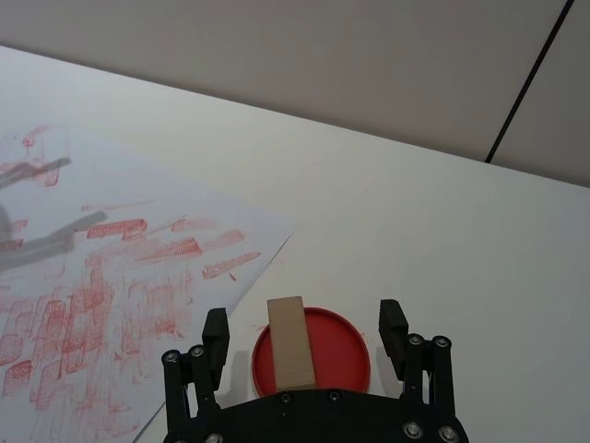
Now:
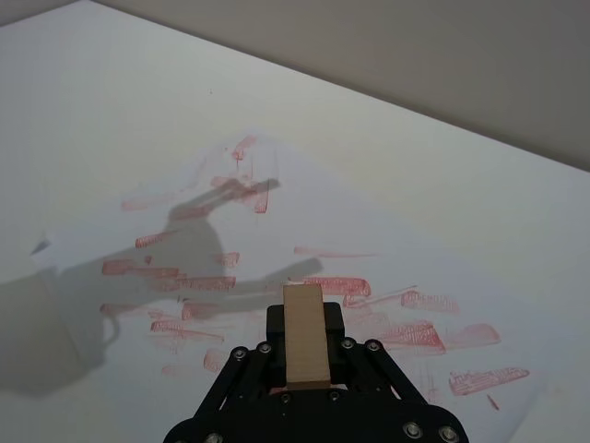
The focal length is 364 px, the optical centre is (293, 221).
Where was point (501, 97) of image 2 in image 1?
[253, 72]
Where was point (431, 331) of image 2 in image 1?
[193, 243]
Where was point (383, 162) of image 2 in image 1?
[166, 132]
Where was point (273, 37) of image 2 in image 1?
[61, 37]
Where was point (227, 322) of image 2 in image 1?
[14, 274]
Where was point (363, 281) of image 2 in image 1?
[141, 220]
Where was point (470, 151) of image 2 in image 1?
[237, 116]
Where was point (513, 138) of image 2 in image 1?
[271, 104]
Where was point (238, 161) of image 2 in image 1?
[28, 147]
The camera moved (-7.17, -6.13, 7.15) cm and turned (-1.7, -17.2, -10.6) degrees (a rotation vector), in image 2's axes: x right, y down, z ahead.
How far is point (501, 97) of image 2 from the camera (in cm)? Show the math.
In image 1: (253, 72)
Lens distortion: small
Corrected for the turn = (253, 72) rotated by (1.7, 17.2, 10.6) degrees = (393, 61)
Disparity in x = 393 - 501 = -108 px
Pixels from centre = 393 - 293 = 100 px
Depth = (focal length · move right - pixels from centre · move ahead) / disparity = (364 · (-7.17) - 100 · 7.15) / (-108) = (-2609.88 - 715) / (-108) = -3324.88 / (-108) = 30.8 cm
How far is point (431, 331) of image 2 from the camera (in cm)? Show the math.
In image 1: (193, 243)
Lens distortion: small
Corrected for the turn = (193, 243) rotated by (1.7, 17.2, 10.6) degrees = (303, 223)
Disparity in x = 303 - 431 = -128 px
Pixels from centre = 303 - 293 = 10 px
Depth = (focal length · move right - pixels from centre · move ahead) / disparity = (364 · (-7.17) - 10 · 7.15) / (-128) = (-2609.88 - 71.5) / (-128) = -2681.38 / (-128) = 20.9 cm
